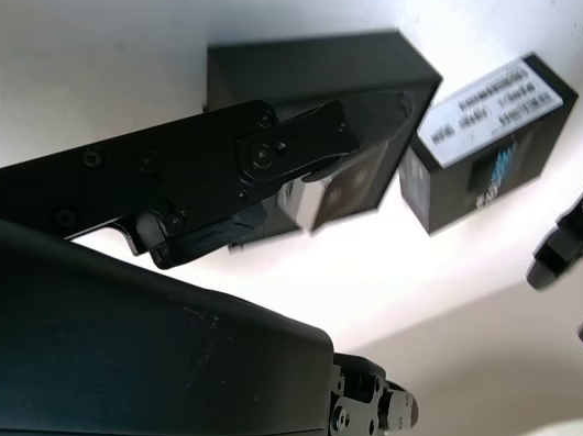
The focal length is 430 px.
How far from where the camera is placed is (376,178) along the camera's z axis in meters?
0.21

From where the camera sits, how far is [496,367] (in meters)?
1.09

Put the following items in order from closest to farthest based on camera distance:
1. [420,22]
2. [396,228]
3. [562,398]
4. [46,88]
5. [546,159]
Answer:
1. [46,88]
2. [420,22]
3. [546,159]
4. [396,228]
5. [562,398]

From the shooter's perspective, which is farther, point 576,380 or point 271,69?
point 576,380

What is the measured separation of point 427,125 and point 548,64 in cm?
9.3

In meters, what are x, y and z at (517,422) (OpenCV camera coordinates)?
(0.545, 0.494, 1.019)

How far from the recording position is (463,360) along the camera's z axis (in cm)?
111.1

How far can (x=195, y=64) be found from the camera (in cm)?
16.6

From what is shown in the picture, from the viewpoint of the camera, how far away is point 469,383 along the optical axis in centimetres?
107.0

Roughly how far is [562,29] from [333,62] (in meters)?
0.16

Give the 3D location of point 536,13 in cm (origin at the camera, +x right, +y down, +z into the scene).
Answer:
(12.8, -10.7, 22.3)

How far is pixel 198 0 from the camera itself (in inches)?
5.80

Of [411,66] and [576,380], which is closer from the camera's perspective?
[411,66]

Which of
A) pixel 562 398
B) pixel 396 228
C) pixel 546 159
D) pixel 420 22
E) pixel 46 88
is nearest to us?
pixel 46 88

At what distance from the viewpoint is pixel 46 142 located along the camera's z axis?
0.547ft

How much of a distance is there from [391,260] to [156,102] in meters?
0.34

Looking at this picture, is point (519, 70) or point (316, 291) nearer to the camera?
point (519, 70)

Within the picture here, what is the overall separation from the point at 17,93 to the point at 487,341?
121.4 centimetres

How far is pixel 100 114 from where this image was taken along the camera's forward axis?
0.17 meters

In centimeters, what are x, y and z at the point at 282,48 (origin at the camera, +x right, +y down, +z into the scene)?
(-0.4, -6.6, 16.9)

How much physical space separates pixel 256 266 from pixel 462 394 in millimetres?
934

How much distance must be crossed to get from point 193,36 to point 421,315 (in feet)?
2.46

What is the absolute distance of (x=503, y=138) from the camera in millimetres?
237
